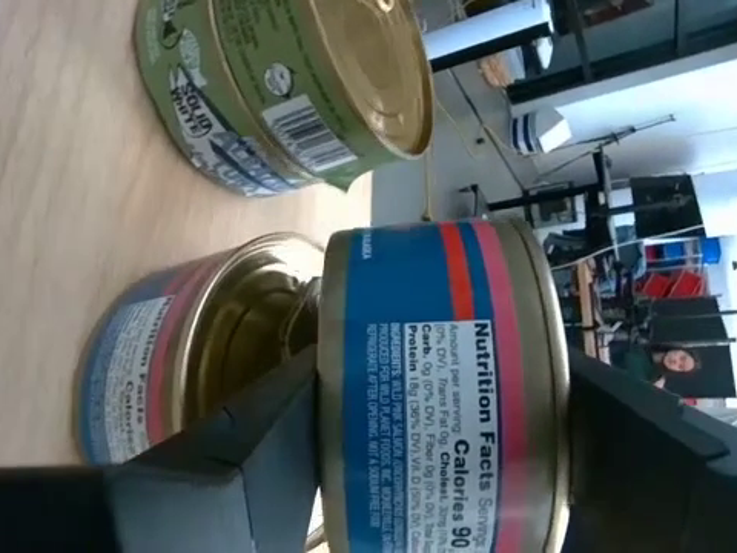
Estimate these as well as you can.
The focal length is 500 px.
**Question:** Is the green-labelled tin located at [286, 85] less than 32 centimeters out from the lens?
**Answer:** Yep

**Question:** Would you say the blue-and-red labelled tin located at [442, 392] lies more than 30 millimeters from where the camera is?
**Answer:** Yep

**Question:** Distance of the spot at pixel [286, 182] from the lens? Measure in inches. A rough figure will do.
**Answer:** The spot at pixel [286, 182] lies at roughly 7 inches from the camera.

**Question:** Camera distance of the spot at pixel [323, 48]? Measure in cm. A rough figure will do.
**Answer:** The spot at pixel [323, 48] appears at a camera distance of 13 centimeters.

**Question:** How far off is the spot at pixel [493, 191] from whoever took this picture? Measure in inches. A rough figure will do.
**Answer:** The distance between the lens and the spot at pixel [493, 191] is 174 inches.

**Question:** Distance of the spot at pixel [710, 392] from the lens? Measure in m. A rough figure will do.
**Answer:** The distance between the lens and the spot at pixel [710, 392] is 3.35 meters.

